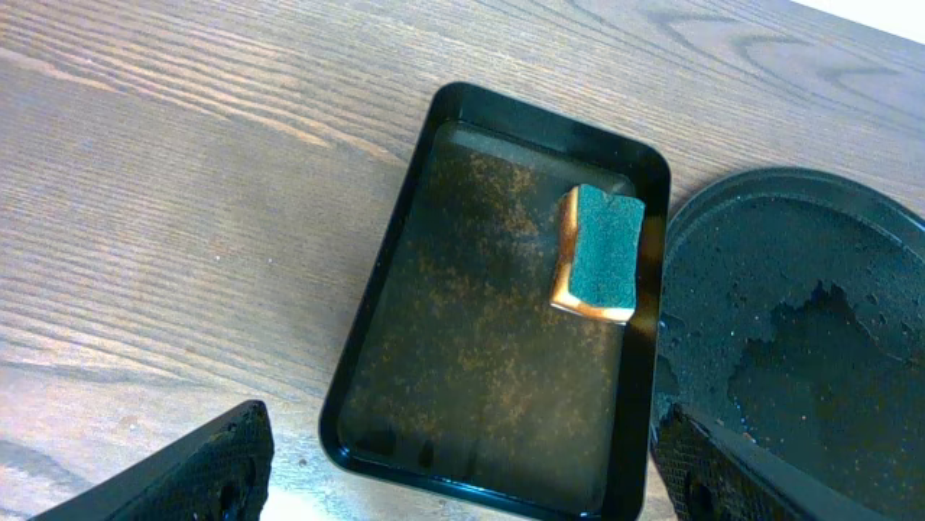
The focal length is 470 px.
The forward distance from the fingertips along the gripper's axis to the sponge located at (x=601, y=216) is 24.6 cm.
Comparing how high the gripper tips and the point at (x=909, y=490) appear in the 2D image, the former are higher.
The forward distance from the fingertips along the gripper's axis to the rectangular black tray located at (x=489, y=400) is 16.0 cm.
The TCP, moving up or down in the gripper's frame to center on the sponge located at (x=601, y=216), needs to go 4.7 cm down.
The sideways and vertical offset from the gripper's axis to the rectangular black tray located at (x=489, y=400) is 1.5 cm to the right and 13.9 cm down.
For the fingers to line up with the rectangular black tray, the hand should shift 1.5 cm to the right.
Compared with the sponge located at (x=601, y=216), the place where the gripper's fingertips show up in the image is lower.
